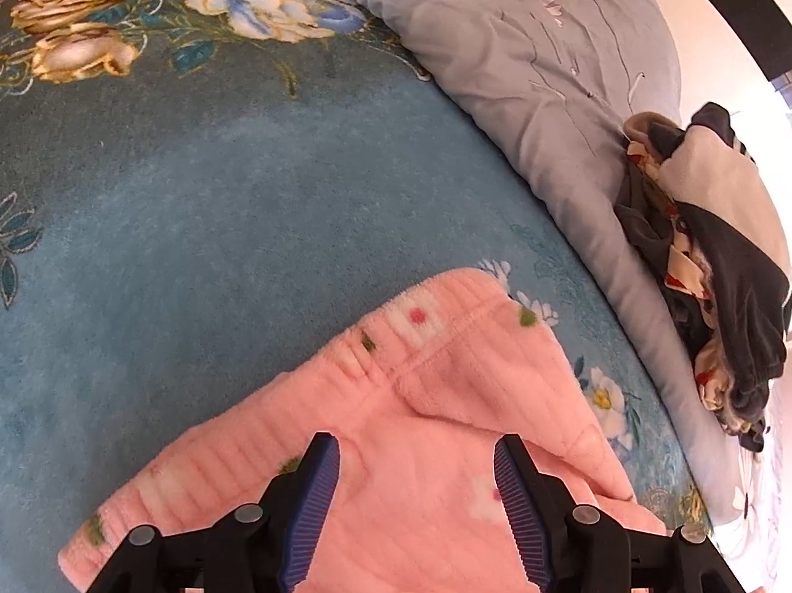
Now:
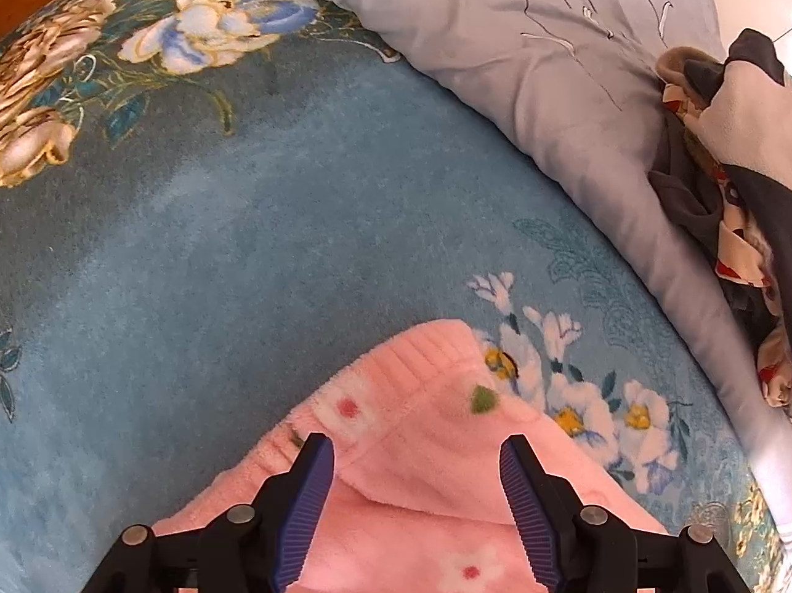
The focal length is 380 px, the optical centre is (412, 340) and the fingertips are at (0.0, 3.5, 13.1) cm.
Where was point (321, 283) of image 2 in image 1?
[370, 235]
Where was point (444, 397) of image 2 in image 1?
[500, 312]
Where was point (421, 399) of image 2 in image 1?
[481, 312]
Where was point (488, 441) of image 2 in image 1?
[533, 356]
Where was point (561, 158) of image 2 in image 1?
[552, 182]
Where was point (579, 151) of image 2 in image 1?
[567, 178]
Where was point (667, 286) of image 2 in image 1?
[623, 296]
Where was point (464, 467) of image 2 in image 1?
[513, 377]
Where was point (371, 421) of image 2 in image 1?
[439, 327]
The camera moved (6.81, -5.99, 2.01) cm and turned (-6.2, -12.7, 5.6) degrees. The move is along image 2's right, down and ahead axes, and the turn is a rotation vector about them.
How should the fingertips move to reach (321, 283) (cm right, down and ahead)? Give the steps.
Same point in image 1: (370, 235)
Lens distortion: small
Without the rotation = (370, 235) rotated by (6.2, 12.7, -5.6) degrees = (442, 190)
Disparity in x = 442 - 321 = 121 px
Pixels from centre = 442 - 412 = 30 px
Depth = (focal length * move right - pixels from centre * move ahead) / disparity = (380 * 6.81 - 30 * 2.01) / 121 = (2587.8 - 60.3) / 121 = 2527.5 / 121 = 20.9 cm
Right of the camera = (x - centre x) * depth / focal length = (321 - 412) * 20.9 / 380 = -5.0 cm
Down from the camera = (y - centre y) * depth / focal length = (283 - 340) * 20.9 / 380 = -3.1 cm
Offset = (right, down, depth) - fingertips = (-5.0, -3.1, 20.9) - (0.0, 3.5, 13.1) = (-5.0, -6.6, 7.8) cm
Between the fingers? no
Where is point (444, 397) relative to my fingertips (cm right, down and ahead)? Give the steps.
Same point in image 1: (500, 312)
Lens distortion: small
Without the rotation = (500, 312) rotated by (6.2, 12.7, -5.6) degrees = (592, 252)
Disparity in x = 592 - 444 = 148 px
Pixels from centre = 592 - 412 = 180 px
Depth = (focal length * move right - pixels from centre * move ahead) / disparity = (380 * 6.81 - 180 * 2.01) / 148 = (2587.8 - 361.8) / 148 = 2226 / 148 = 15.0 cm
Right of the camera = (x - centre x) * depth / focal length = (444 - 412) * 15.0 / 380 = 1.3 cm
Down from the camera = (y - centre y) * depth / focal length = (397 - 340) * 15.0 / 380 = 2.2 cm
Offset = (right, down, depth) - fingertips = (1.3, 2.2, 15.0) - (0.0, 3.5, 13.1) = (1.3, -1.3, 1.9) cm
Between the fingers? no
